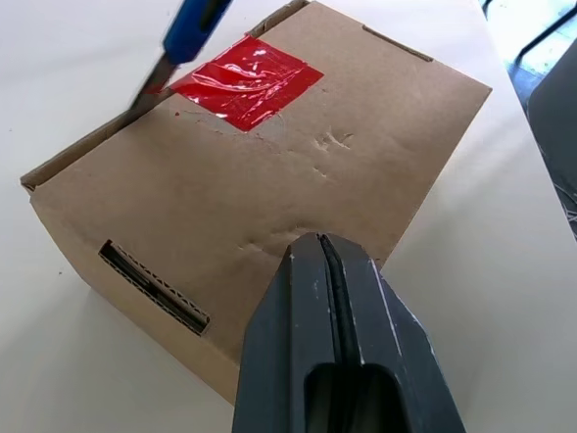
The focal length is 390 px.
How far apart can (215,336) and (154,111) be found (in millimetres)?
81

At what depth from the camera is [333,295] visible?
69 mm

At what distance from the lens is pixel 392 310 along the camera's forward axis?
0.07 metres

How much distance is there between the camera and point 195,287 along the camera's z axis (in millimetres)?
95

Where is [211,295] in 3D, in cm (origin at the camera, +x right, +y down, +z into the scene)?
(-1.9, 1.9, 9.4)

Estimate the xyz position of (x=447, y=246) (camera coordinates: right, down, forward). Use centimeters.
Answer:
(7.1, 1.4, 17.2)

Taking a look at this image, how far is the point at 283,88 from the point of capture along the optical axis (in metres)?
0.14

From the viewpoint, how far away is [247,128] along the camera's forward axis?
0.427ft

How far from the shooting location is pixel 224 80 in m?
0.14

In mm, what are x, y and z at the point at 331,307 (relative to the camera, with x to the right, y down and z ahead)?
(7, 15, 65)

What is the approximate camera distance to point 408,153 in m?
0.13

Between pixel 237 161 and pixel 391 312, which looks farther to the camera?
pixel 237 161

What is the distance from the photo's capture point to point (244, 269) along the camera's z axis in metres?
0.10

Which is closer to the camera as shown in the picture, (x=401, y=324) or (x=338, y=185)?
(x=401, y=324)

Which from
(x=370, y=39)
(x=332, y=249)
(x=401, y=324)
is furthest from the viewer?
(x=370, y=39)

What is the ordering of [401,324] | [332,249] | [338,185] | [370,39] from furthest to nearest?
[370,39]
[338,185]
[332,249]
[401,324]

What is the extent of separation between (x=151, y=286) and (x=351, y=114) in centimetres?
9.0

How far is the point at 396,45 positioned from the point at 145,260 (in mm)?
140

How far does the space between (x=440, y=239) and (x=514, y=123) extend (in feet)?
0.34

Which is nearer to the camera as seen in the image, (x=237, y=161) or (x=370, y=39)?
(x=237, y=161)

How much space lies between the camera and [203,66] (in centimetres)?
14.8
